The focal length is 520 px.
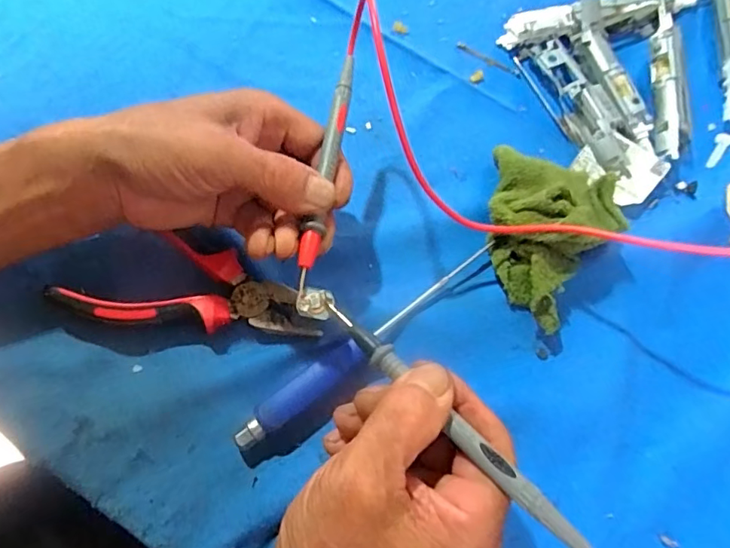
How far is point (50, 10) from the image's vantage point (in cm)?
38.0

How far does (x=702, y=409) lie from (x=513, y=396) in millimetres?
106

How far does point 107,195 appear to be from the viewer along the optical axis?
0.263 metres

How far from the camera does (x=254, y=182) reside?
253mm

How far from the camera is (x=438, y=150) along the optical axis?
0.363 m

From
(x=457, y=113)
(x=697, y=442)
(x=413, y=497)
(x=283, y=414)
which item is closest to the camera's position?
(x=413, y=497)

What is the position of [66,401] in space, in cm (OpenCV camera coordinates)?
(-17.0, 7.2, 28.4)

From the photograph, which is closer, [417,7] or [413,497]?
[413,497]

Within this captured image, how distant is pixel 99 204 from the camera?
0.265 metres

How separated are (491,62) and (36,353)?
36.2cm

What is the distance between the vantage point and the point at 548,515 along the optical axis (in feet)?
0.691

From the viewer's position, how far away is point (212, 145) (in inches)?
9.55

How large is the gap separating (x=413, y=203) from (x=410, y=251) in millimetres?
35

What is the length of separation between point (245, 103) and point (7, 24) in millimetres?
249

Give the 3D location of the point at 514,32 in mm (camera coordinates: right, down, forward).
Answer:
(105, -174, 390)

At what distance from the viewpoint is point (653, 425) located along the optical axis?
30.9 centimetres

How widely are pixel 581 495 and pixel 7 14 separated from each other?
504 millimetres

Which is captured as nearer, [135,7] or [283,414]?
[283,414]

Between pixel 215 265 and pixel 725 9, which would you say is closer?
pixel 215 265

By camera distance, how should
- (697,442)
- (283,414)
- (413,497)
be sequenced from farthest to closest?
(697,442) > (283,414) > (413,497)

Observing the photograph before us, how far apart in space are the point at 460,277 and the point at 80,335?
0.757ft

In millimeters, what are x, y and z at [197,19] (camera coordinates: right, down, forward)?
(-128, -193, 388)

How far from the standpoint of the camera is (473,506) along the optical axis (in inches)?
8.45
